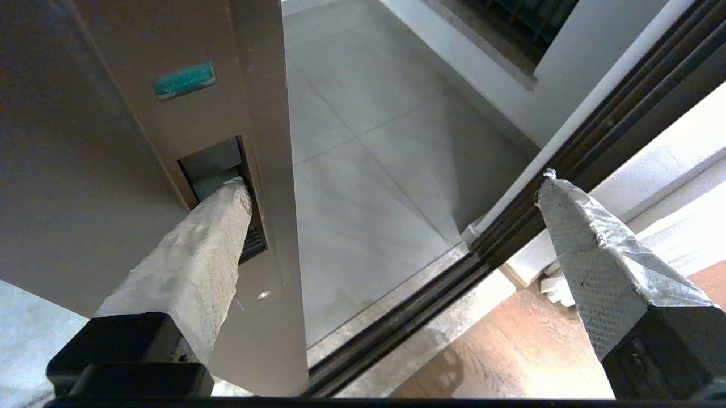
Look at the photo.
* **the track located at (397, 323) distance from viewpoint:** 110.9 centimeters.
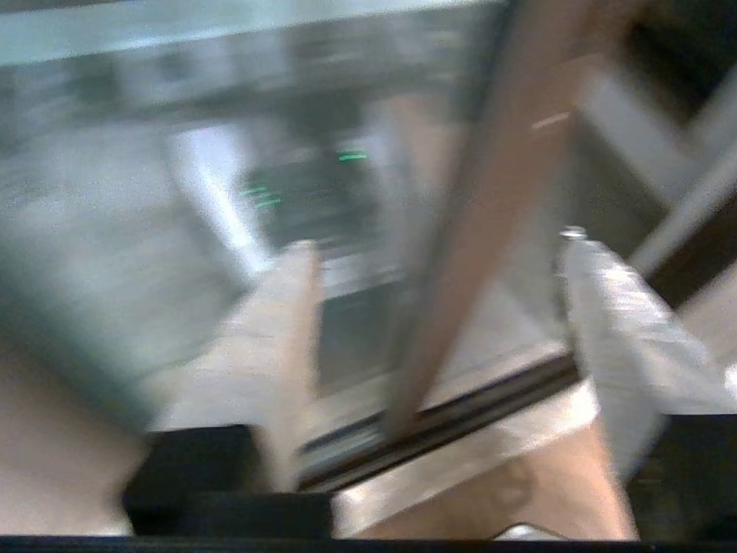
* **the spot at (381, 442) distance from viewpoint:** 113.8 centimeters.
